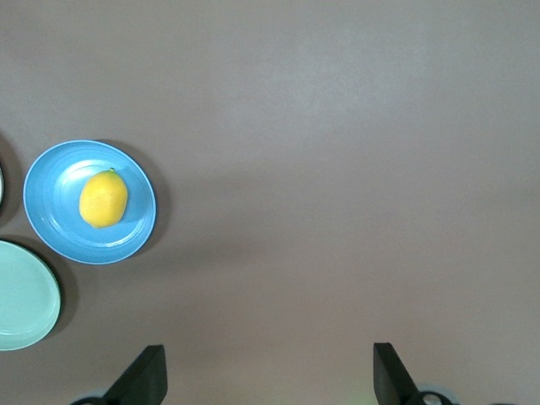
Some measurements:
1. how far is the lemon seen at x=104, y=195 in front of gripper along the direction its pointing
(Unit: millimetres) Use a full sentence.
The fingertips would draw even with the lemon seen at x=104, y=195 after a forward move of 345 millimetres.
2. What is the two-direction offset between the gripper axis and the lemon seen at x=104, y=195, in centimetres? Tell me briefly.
You'd move 25.5 centimetres to the left and 5.6 centimetres up.
